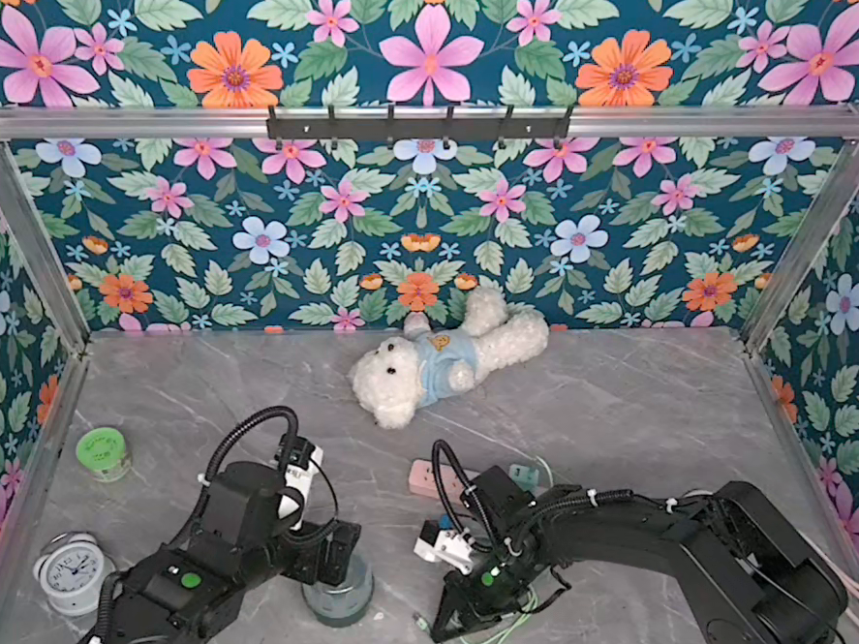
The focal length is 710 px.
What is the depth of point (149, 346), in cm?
123.9
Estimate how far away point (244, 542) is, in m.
0.632
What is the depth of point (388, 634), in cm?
90.3
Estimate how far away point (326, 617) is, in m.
0.864
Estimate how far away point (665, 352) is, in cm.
120.7
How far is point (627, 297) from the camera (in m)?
1.213
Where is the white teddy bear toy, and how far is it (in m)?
(393, 377), 1.060 m
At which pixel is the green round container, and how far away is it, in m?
(101, 453), 1.019 m
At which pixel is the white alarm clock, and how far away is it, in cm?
(72, 567), 92.3 cm
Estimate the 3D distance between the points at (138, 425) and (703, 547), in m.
0.851
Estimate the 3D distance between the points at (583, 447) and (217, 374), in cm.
60.0
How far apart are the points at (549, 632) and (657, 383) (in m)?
0.482
